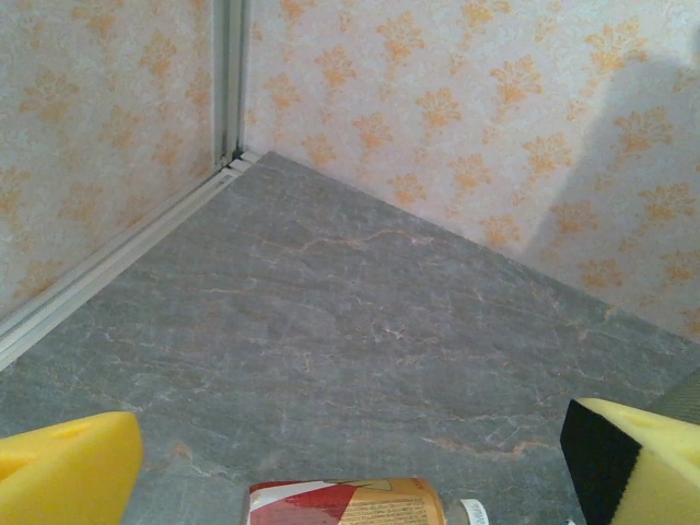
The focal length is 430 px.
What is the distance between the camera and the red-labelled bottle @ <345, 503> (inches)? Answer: 11.6 in
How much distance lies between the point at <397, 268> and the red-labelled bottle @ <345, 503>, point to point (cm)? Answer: 31.4 cm
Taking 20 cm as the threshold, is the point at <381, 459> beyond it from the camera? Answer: Yes
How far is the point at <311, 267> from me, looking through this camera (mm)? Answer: 524 mm
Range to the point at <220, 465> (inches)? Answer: 14.0 in
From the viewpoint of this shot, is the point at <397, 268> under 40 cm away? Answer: No
